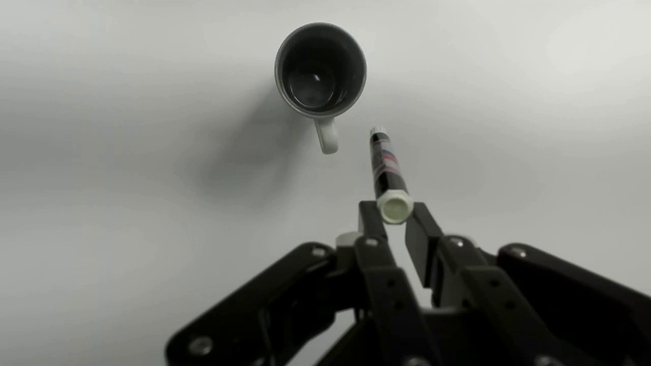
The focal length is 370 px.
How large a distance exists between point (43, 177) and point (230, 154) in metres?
0.22

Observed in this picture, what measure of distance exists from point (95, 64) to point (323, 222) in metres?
0.33

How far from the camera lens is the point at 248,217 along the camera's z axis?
1.589 feet

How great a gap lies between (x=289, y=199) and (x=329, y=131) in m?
0.14

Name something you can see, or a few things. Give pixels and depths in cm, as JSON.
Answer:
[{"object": "mug", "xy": [327, 134], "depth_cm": 37.5}]

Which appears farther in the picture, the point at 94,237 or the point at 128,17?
the point at 94,237

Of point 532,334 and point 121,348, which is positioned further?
point 121,348

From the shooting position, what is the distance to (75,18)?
1.391 ft

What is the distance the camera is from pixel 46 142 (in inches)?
17.44

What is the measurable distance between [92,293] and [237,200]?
0.22 meters

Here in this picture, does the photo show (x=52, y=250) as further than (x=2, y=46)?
Yes

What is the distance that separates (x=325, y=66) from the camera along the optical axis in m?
0.45

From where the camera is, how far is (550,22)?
1.584 feet

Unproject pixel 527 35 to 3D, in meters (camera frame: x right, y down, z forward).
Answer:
(0.259, -0.193, 0.483)

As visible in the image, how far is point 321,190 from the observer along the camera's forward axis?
489mm

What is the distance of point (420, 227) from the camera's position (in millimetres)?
148

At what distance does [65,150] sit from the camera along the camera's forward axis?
44.7 cm

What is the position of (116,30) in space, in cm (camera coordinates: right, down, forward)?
(-24.4, -17.9, 43.1)
